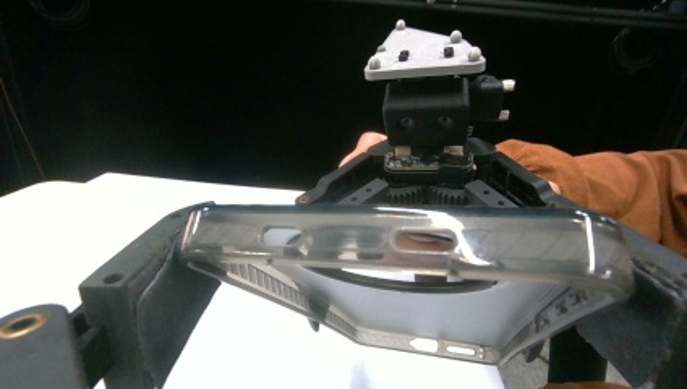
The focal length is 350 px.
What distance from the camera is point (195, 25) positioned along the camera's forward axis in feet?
3.598

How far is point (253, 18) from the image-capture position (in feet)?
3.500

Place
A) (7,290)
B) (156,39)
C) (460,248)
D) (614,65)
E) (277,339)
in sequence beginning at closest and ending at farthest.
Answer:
(460,248)
(277,339)
(7,290)
(614,65)
(156,39)

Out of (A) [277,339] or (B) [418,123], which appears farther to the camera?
(A) [277,339]

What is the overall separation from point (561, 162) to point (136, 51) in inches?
51.00

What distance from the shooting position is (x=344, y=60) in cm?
108.5

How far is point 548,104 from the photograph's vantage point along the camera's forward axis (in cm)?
108.6

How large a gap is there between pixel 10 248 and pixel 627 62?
1.415 meters

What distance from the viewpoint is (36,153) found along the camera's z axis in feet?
3.908

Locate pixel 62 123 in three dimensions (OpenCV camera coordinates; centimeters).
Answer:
(-100.6, -25.2, 124.4)

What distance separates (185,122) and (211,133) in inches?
3.86

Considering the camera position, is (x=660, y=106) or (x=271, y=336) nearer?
(x=271, y=336)

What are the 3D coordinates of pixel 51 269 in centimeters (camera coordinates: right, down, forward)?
(-26.6, 6.8, 31.6)

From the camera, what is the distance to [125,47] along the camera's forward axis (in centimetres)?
115.1

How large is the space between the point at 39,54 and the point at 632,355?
1.577 metres

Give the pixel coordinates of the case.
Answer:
[405, 243]

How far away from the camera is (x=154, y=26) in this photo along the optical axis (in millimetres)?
1115

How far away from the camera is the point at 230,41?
110.2 centimetres
